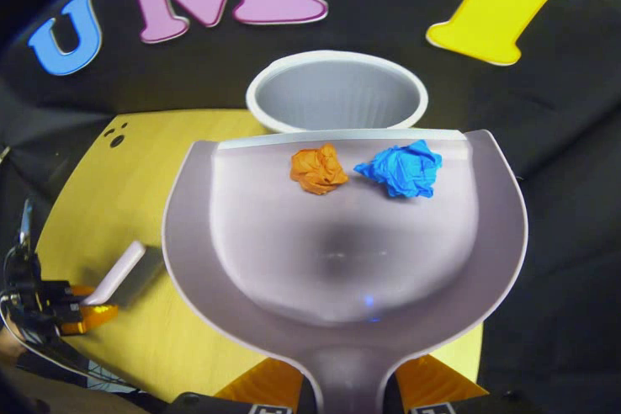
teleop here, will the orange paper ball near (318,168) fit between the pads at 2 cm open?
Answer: no
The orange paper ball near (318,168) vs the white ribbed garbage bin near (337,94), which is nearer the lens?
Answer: the orange paper ball
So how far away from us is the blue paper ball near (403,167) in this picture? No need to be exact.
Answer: roughly 16 cm
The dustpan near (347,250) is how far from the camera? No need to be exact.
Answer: roughly 17 cm
